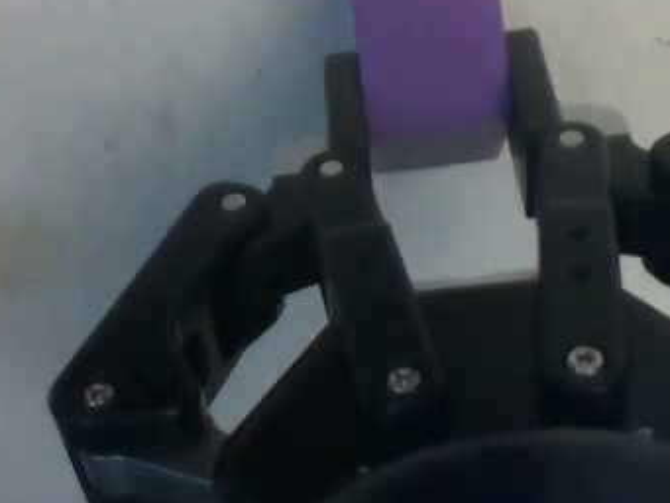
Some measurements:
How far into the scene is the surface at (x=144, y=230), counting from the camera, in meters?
It's 0.335 m away.
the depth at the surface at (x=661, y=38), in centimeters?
31.7 cm, roughly.
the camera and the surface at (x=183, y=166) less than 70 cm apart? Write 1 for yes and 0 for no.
1
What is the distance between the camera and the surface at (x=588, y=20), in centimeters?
The depth is 31.2 cm.
